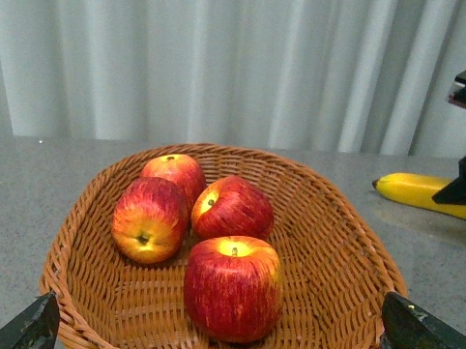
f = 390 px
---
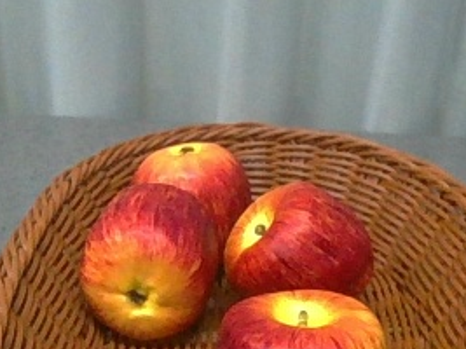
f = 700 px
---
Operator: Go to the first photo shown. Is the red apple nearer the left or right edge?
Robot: left
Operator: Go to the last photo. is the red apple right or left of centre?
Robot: left
